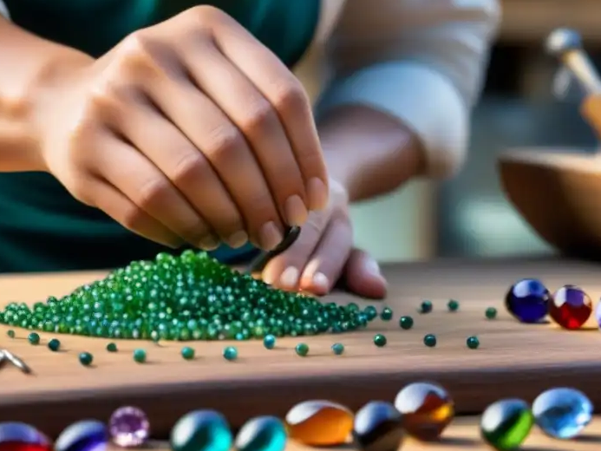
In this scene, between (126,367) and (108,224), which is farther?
(108,224)

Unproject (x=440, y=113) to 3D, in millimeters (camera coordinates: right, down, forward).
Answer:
(115, -92, 912)

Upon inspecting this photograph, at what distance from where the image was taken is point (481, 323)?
0.58m

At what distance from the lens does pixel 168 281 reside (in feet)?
1.90

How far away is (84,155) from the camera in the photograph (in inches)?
21.2

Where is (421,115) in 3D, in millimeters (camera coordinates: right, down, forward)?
(98, -89, 904)

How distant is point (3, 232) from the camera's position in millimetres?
896

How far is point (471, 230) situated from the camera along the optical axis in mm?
2003

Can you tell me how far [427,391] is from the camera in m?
0.39

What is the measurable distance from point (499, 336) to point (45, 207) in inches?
18.5

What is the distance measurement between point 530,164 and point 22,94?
0.46 m

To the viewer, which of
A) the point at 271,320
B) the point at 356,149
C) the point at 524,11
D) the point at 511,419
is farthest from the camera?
the point at 524,11

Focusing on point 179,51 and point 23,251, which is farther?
point 23,251

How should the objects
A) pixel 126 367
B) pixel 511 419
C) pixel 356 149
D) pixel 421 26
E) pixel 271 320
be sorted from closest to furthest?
pixel 511 419 < pixel 126 367 < pixel 271 320 < pixel 356 149 < pixel 421 26

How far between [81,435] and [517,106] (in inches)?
67.9

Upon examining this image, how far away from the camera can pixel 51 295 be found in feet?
2.17

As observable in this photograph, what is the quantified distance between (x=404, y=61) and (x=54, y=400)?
0.64m

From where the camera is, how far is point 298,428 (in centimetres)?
38

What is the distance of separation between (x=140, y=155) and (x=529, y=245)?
1.61 metres

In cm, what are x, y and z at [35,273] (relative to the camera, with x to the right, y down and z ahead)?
(-20, 4, 81)

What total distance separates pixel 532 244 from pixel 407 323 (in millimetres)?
1556

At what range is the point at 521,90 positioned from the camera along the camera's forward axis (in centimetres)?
216

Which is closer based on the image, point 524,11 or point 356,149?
point 356,149
